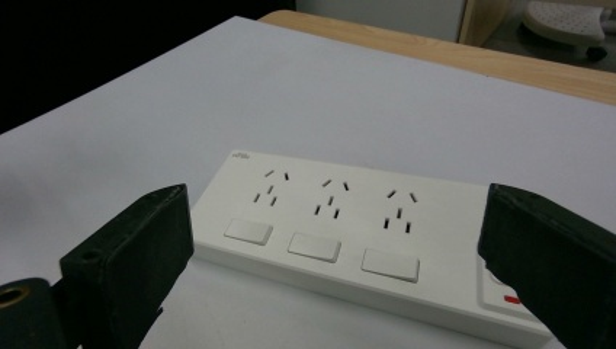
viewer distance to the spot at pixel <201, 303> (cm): 19.7
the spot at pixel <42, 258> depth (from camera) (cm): 23.7
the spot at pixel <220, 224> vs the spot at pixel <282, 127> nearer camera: spot at pixel <220, 224>
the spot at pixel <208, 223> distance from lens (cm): 20.8
